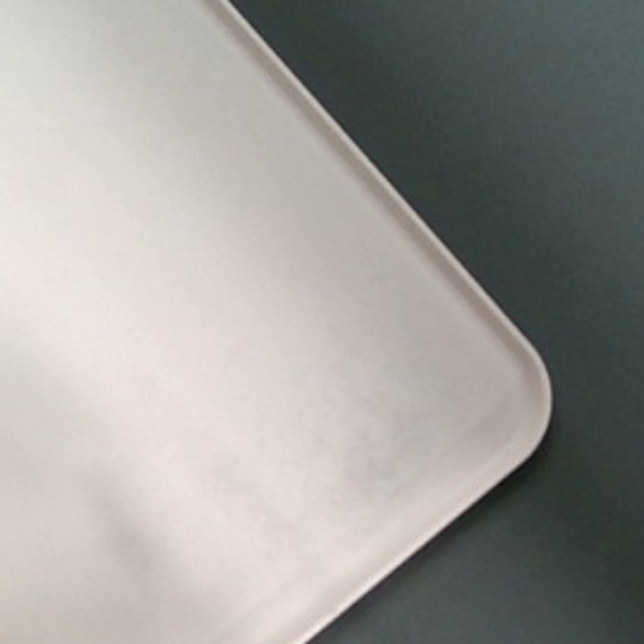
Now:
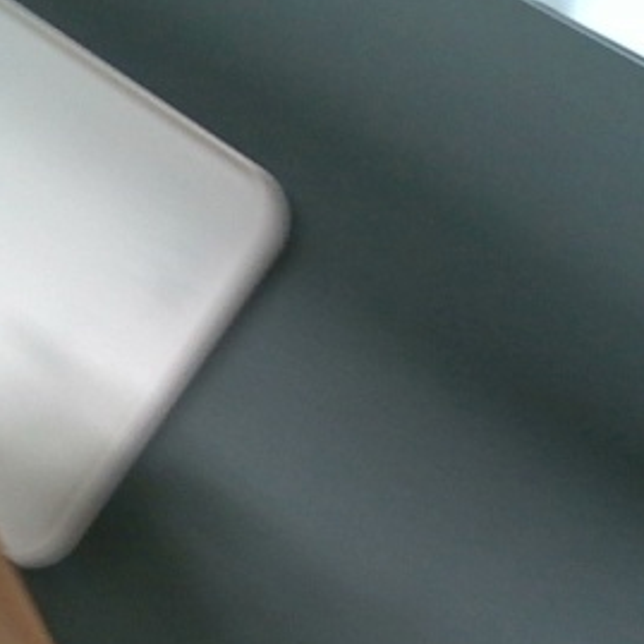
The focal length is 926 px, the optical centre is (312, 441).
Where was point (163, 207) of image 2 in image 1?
[386, 359]
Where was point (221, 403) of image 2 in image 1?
[397, 642]
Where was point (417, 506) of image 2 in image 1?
out of view
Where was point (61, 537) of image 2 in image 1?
out of view
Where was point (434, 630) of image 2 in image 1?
out of view
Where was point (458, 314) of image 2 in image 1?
out of view
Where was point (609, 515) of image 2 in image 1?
out of view
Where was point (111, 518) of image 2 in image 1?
out of view
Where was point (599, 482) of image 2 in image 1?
out of view
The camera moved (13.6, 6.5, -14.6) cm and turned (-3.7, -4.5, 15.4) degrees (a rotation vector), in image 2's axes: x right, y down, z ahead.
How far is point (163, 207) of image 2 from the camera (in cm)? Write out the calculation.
Same point in image 1: (386, 359)
Lens distortion: small
With the camera's turn undone = (386, 359) rotated by (3.7, 4.5, -15.4) degrees = (427, 271)
Shift in x = 427 - 163 = 264 px
Pixels from centre = 427 - 312 = 115 px
Depth = (focal length * move right - pixels from centre * move ahead) / shift = (926 * 13.6 - 115 * (-14.6)) / 264 = (12593.6 - (-1679)) / 264 = 14272.6 / 264 = 54.1 cm
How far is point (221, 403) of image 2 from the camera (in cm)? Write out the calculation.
Same point in image 1: (397, 642)
Lens distortion: small
With the camera's turn undone = (397, 642) rotated by (3.7, 4.5, -15.4) degrees = (512, 544)
Shift in x = 512 - 221 = 291 px
Pixels from centre = 512 - 312 = 200 px
Depth = (focal length * move right - pixels from centre * move ahead) / shift = (926 * 13.6 - 200 * (-14.6)) / 291 = (12593.6 - (-2920)) / 291 = 15513.6 / 291 = 53.3 cm
